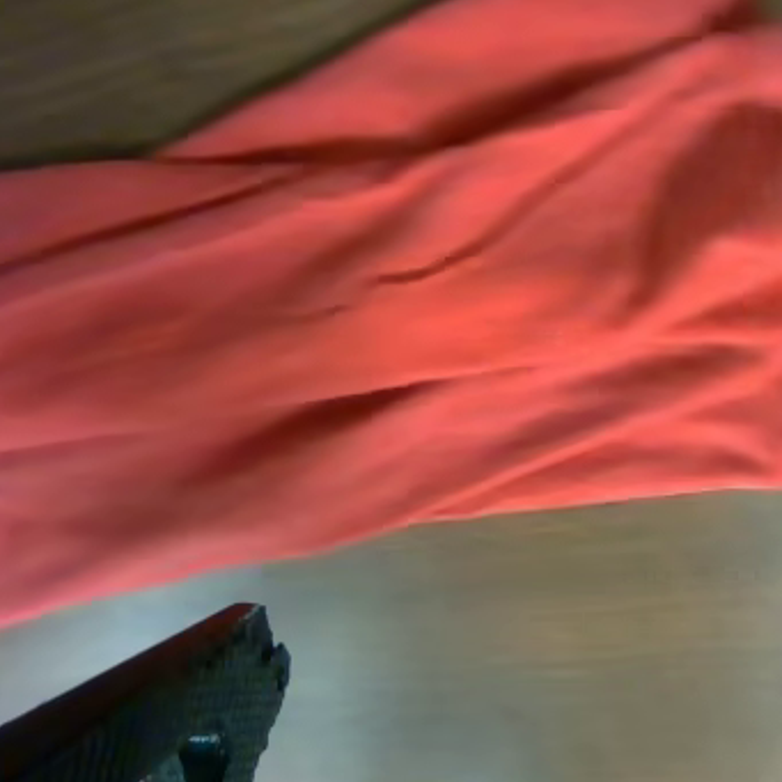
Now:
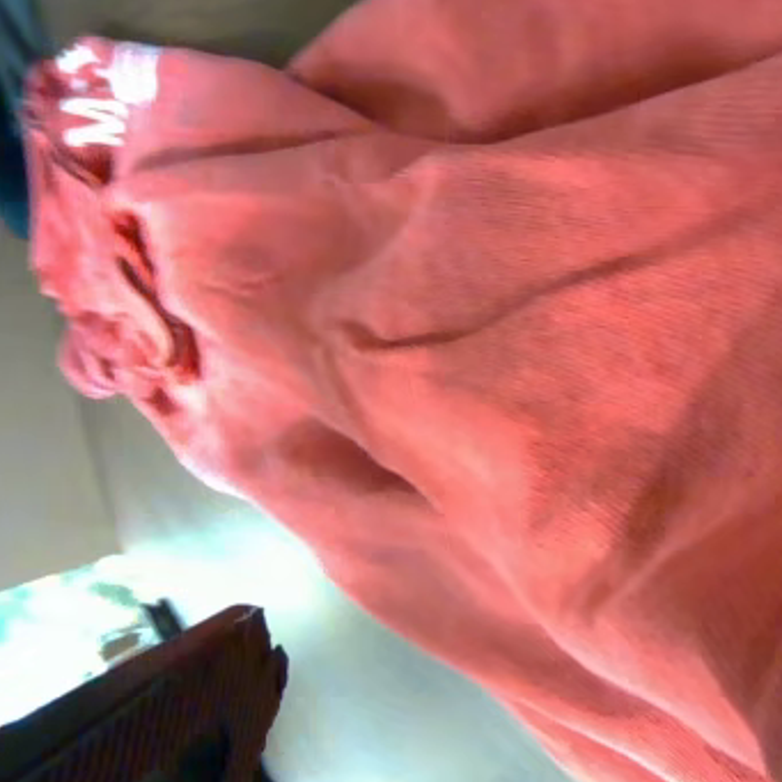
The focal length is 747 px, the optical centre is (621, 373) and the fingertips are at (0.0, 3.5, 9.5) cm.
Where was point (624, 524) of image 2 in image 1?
[634, 267]
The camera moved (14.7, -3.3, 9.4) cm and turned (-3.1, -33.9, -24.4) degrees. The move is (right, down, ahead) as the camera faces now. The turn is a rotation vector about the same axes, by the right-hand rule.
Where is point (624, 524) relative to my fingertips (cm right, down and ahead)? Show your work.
In image 1: (634, 267)
Lens distortion: small
Corrected for the turn = (634, 267) rotated by (3.1, 33.9, 24.4) degrees = (1199, 325)
Shift in x = 1199 - 624 = 575 px
Pixels from centre = 1199 - 621 = 578 px
Depth = (focal length * move right - pixels from centre * move ahead) / shift = (747 * 14.7 - 578 * 9.4) / 575 = (10980.9 - 5433.2) / 575 = 5547.7 / 575 = 9.6 cm
Right of the camera = (x - centre x) * depth / focal length = (624 - 621) * 9.6 / 747 = 0.0 cm
Down from the camera = (y - centre y) * depth / focal length = (524 - 373) * 9.6 / 747 = 1.9 cm
Offset = (right, down, depth) - fingertips = (0.0, 1.9, 9.6) - (0.0, 3.5, 9.5) = (0.0, -1.6, 0.1) cm
Between the fingers? maybe
